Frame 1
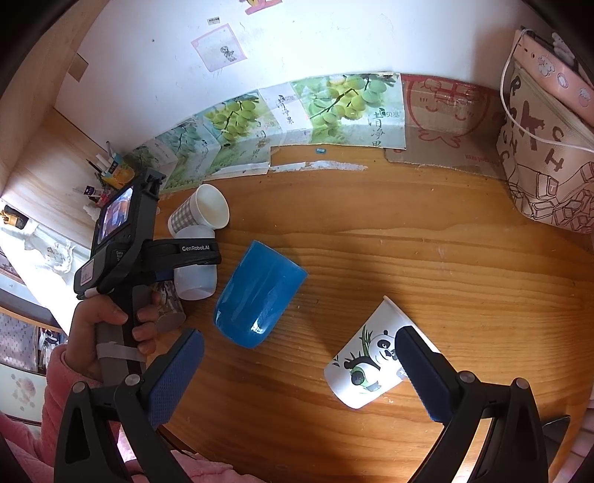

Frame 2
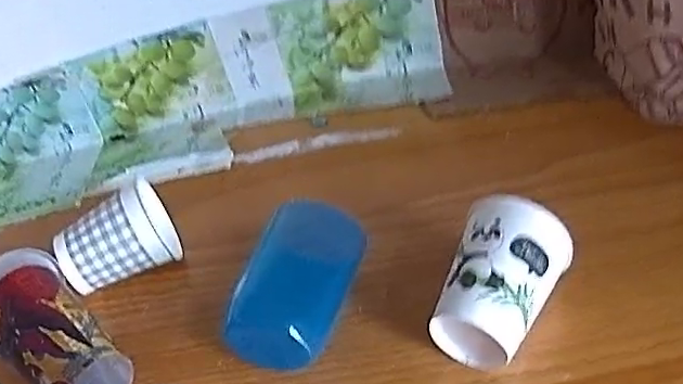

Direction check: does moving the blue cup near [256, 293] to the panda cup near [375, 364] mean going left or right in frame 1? right
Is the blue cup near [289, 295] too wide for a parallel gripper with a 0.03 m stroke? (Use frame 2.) yes
